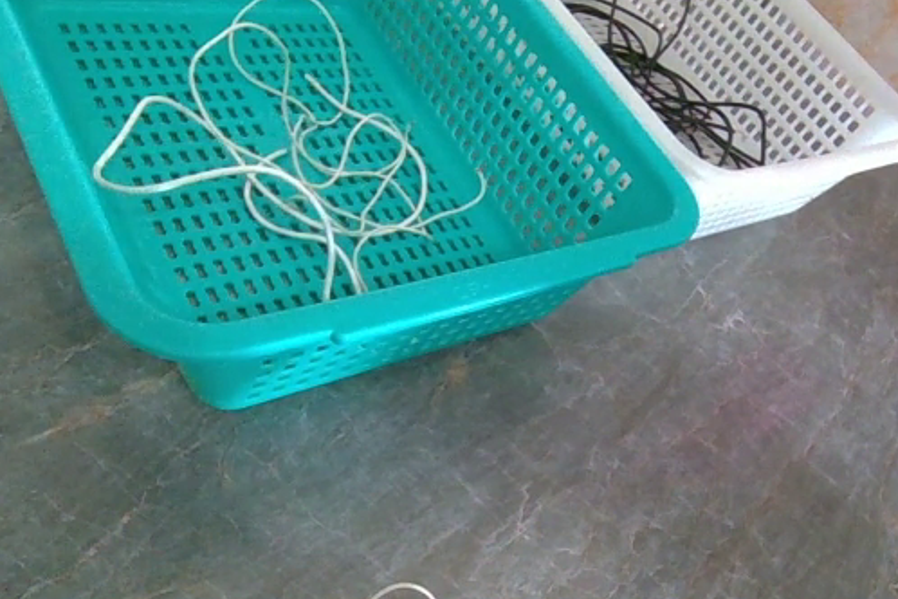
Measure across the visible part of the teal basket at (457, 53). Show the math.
True size ≈ 26.1 cm
Edge pixels: (42, 183), (684, 183)
Size in the image = 684 − 42 = 642 px
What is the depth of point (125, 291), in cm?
21.0
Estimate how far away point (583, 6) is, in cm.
58.6
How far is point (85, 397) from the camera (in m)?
0.29
